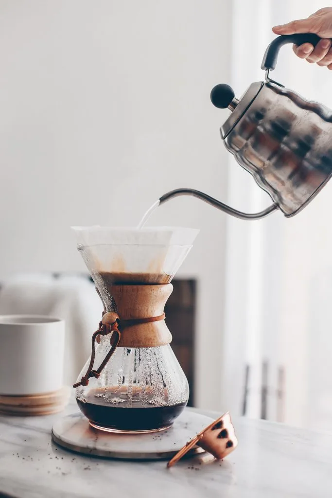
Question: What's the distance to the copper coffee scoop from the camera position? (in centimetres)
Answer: 87.0

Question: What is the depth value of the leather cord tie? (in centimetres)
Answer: 92.9

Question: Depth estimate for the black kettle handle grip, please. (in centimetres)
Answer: 95.7

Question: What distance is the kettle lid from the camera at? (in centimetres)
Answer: 97.3

